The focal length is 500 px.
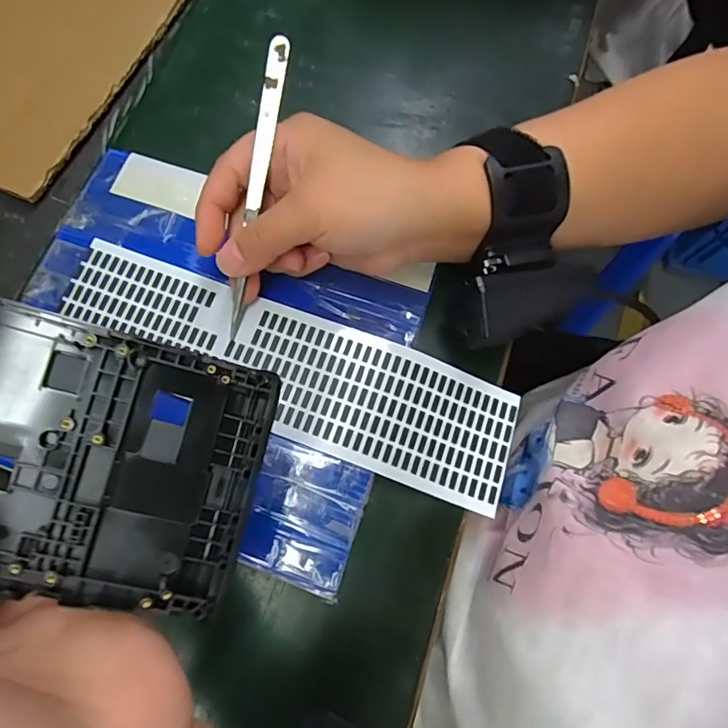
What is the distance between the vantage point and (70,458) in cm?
13.3

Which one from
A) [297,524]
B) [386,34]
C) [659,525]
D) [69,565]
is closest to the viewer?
[69,565]

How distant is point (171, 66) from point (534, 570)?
36.0 centimetres

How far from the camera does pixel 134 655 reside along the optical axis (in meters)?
0.128

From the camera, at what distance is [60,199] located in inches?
11.22

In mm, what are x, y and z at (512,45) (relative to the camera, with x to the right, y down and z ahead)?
(97, -215, 359)

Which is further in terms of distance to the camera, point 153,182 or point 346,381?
point 153,182

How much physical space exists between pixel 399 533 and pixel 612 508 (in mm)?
154

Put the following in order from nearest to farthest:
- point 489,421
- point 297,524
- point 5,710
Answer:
1. point 5,710
2. point 297,524
3. point 489,421

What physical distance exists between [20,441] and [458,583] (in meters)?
0.227

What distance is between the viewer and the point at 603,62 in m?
0.607

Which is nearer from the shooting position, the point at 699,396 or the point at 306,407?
the point at 699,396

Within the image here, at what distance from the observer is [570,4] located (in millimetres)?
374

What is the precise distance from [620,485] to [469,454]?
0.229 feet

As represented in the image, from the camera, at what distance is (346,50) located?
33.9cm

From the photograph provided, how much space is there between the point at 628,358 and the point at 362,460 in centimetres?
12.9

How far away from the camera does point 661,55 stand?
58.3cm

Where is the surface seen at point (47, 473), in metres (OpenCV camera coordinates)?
(-0.089, 0.031, 0.131)

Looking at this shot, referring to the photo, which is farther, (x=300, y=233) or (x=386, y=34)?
(x=386, y=34)

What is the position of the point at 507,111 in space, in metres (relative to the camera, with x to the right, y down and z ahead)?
(0.091, -0.164, 0.346)

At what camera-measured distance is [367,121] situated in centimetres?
32.7

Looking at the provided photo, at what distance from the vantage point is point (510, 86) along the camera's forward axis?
0.353 m

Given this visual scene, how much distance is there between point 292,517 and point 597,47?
63.9 cm
